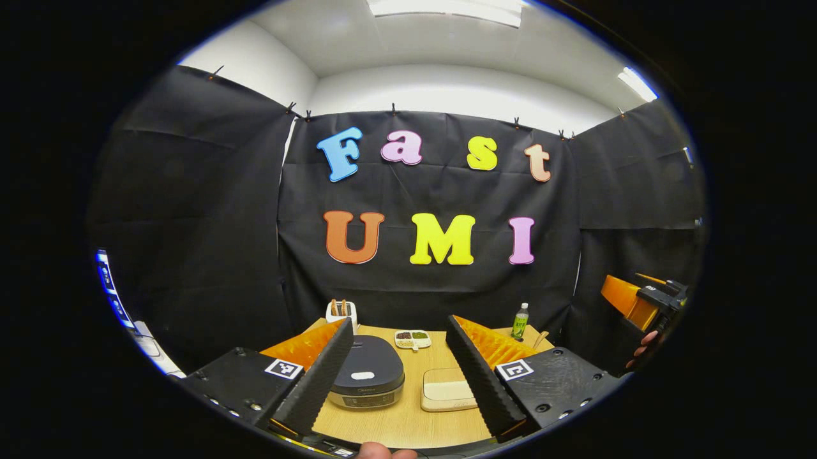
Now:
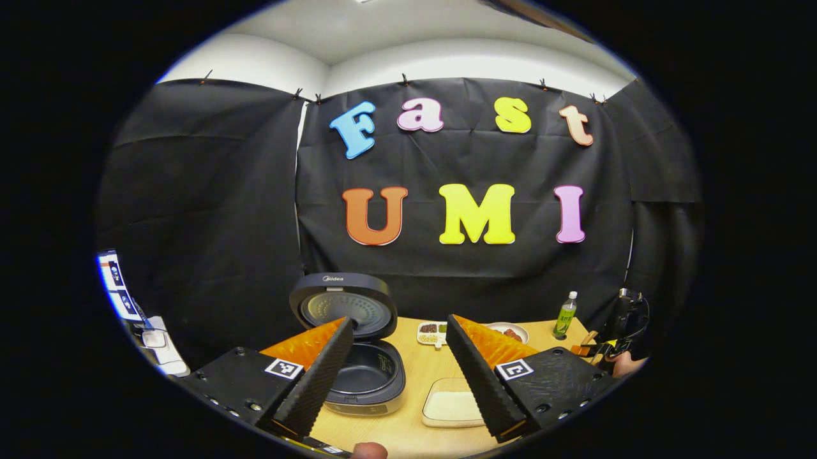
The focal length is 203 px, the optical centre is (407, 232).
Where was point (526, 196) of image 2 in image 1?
[485, 225]
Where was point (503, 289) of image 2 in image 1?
[463, 302]
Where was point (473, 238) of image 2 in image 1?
[439, 260]
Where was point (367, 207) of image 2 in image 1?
[347, 229]
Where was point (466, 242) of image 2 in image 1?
[432, 263]
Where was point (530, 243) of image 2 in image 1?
[487, 264]
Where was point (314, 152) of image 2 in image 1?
[299, 171]
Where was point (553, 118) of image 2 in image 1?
[517, 156]
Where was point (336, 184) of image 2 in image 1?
[317, 204]
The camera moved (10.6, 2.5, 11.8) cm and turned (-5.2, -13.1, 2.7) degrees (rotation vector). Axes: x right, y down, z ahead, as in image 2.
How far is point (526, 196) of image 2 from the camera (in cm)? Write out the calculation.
Match in image 1: (485, 225)
Lens distortion: too large to triangulate
Estimated depth ≈ 75.6 cm
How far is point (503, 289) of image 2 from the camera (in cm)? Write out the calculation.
Match in image 1: (463, 302)
Lens distortion: too large to triangulate
Estimated depth ≈ 79.8 cm
